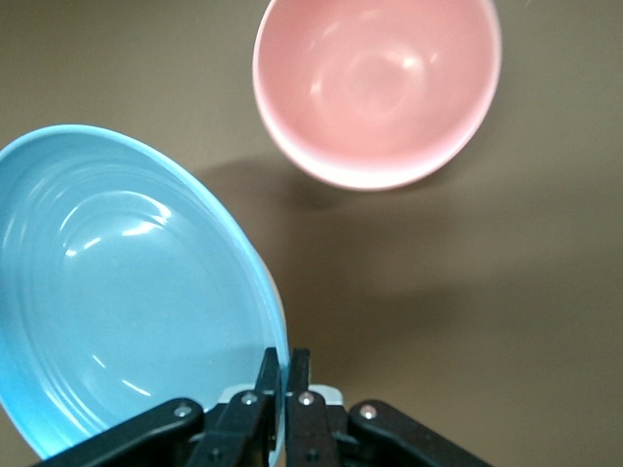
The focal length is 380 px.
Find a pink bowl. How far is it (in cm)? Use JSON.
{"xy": [375, 89], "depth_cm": 25.2}
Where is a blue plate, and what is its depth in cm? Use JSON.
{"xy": [139, 299], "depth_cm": 19.9}
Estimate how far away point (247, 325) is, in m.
0.182
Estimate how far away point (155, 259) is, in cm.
19.2
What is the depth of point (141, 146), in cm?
15.9
